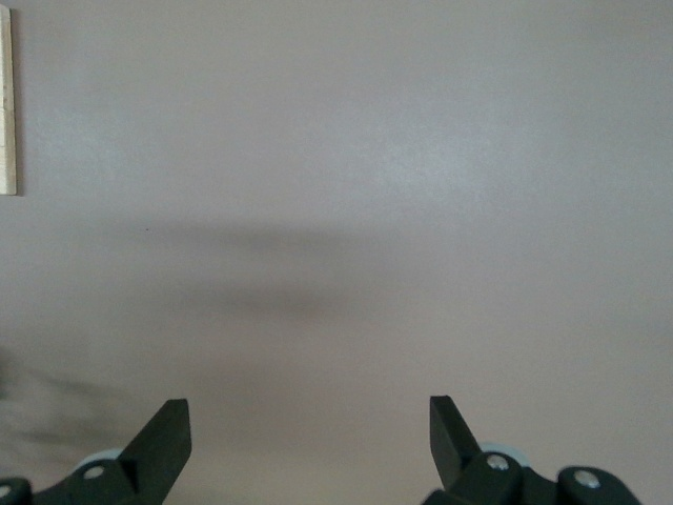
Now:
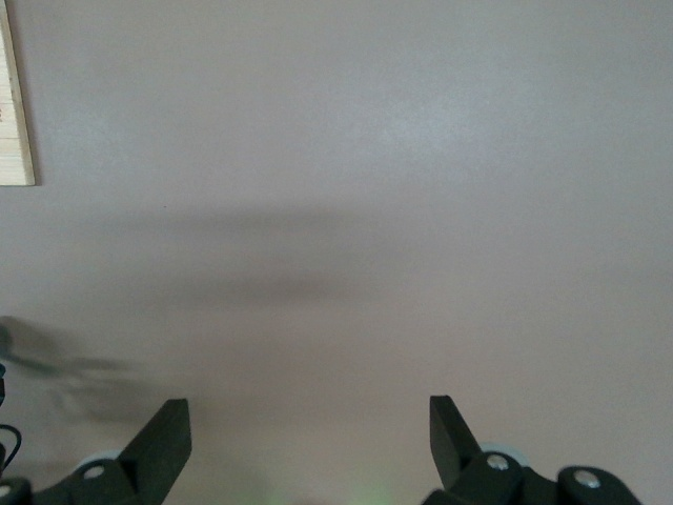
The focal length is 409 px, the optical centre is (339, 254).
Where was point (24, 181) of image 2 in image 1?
[5, 190]
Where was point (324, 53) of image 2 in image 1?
[324, 91]
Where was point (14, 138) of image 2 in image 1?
[1, 146]
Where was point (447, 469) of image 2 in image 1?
on the gripper
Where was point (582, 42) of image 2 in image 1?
[583, 105]
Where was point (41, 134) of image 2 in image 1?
[29, 144]
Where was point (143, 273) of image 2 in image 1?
[117, 294]
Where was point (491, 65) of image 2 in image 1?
[491, 119]
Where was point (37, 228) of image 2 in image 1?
[12, 239]
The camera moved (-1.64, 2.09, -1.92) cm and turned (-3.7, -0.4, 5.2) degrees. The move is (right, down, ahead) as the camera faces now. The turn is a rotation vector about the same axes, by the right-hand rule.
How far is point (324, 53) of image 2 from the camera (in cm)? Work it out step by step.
Match in image 1: (324, 91)
Lens distortion: small
Without the rotation = (324, 91) rotated by (3.7, 0.4, -5.2) degrees = (310, 62)
Parallax in x = 310 - 324 = -14 px
Pixels from centre = 310 - 339 = -29 px
Depth = (focal length * move right - pixels from centre * move ahead) / parallax = (409 * (-1.64) - (-29) * (-1.92)) / (-14) = (-670.76 - 55.68) / (-14) = -726.44 / (-14) = 51.9 cm
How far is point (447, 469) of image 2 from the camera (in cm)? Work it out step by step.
Match in image 1: it moves with the camera, so can't triangulate
Estimated depth ≈ 13.2 cm
